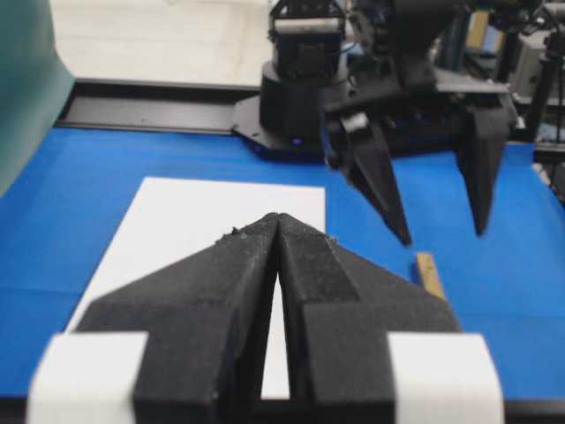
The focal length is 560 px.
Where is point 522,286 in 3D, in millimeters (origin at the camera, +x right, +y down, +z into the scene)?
(45, 14, 102)

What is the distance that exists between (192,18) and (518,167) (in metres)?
3.338

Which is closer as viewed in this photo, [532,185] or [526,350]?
[526,350]

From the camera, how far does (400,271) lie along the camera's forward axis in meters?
0.555

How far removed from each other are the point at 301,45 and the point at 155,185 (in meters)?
0.243

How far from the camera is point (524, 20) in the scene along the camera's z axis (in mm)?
561

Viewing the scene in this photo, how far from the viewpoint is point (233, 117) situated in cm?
80.5

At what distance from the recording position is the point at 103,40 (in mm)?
3319

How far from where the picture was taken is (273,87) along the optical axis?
0.720m

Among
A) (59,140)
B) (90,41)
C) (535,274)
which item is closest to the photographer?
(535,274)

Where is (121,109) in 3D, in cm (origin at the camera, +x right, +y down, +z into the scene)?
(-23.2, -15.3, 86.2)

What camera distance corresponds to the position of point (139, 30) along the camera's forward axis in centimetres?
348.8

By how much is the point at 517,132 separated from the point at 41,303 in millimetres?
847

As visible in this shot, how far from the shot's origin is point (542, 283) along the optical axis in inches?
4.05

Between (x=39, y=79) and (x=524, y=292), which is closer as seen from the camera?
(x=524, y=292)

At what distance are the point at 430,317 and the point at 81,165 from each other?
702mm

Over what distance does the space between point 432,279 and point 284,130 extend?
629 millimetres

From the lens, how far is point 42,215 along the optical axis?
2.034 ft

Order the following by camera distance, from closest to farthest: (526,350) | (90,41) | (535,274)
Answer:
(526,350) → (535,274) → (90,41)

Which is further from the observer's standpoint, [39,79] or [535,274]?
[39,79]

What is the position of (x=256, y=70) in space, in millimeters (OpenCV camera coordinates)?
(-85, -744, 3017)

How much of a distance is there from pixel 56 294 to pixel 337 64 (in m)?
0.644

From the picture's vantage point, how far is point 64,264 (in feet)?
0.377
